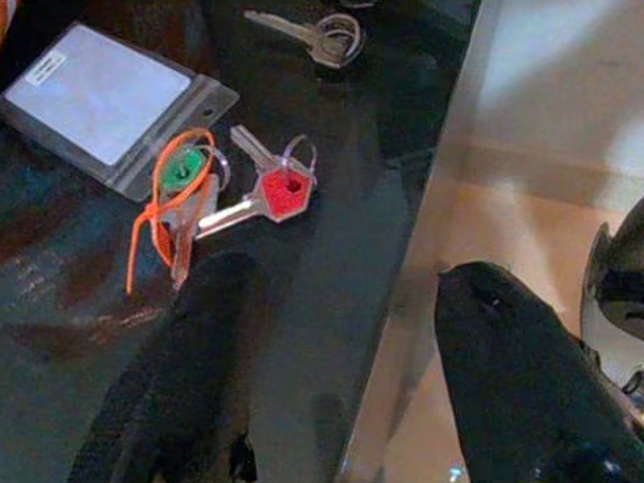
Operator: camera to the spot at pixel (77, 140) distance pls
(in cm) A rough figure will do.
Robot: about 25 cm
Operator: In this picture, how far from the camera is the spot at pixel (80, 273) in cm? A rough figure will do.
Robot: about 23 cm
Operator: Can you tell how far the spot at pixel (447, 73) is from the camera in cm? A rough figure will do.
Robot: about 24 cm
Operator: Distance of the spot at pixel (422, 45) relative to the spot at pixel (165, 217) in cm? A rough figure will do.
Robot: about 13 cm
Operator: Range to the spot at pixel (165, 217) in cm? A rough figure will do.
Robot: about 22 cm
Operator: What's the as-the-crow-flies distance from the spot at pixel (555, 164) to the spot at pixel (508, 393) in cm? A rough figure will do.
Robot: about 87 cm
